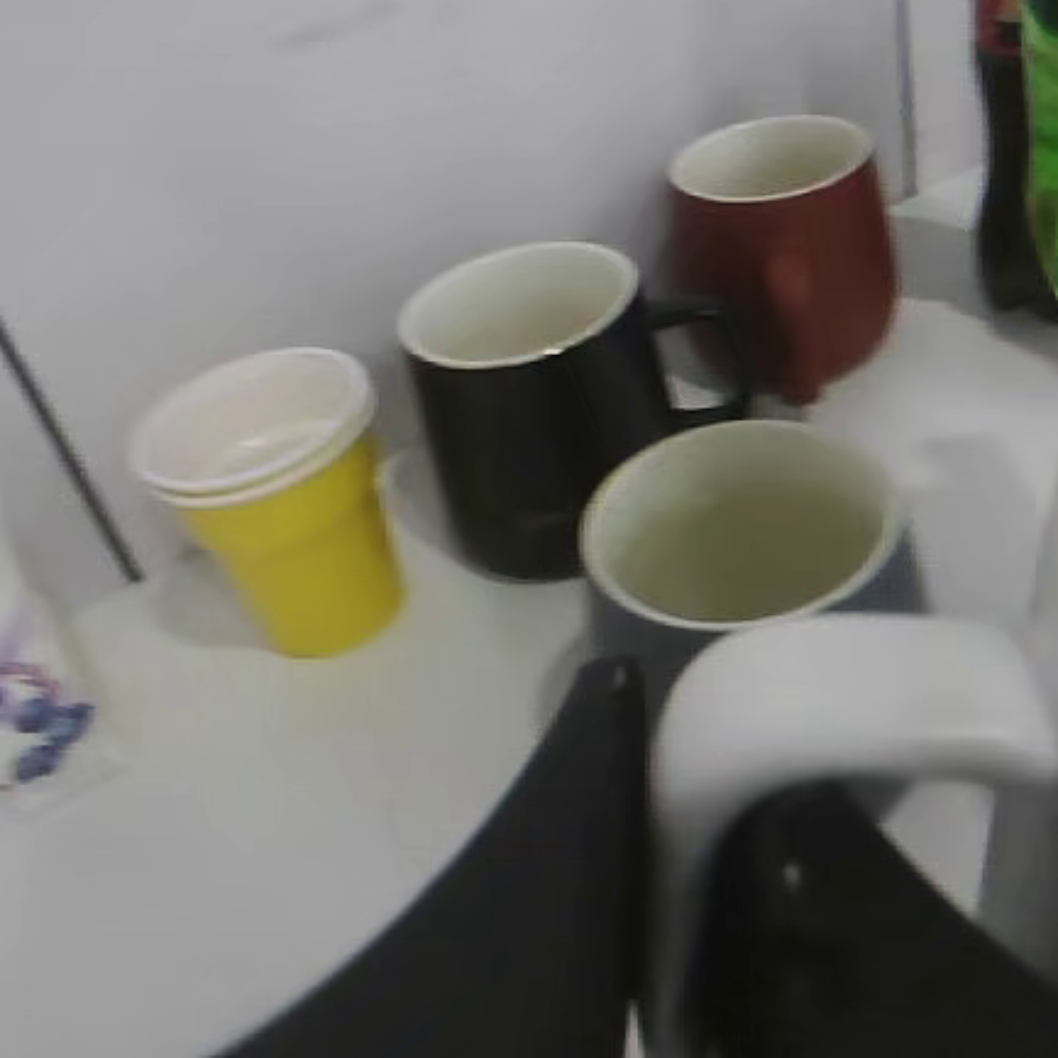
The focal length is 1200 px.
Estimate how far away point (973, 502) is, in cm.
41.2
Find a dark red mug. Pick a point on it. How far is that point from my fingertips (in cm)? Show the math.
Where the fingertips would meet: at (667, 747), depth ≈ 12.0 cm
Dark red mug: at (788, 250), depth ≈ 44.3 cm
Ahead = object depth − fingertip depth = 44.3 − 12.0 = 32.3 cm
Right of the fingertips ≈ 5.1 cm
Down from the fingertips ≈ -9.8 cm
Straight-line distance = √(ahead² + right² + down²) = √(32.3² + 5.1² + (-9.8)²) = 34.1 cm
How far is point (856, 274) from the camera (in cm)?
46.4
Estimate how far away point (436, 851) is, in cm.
33.1
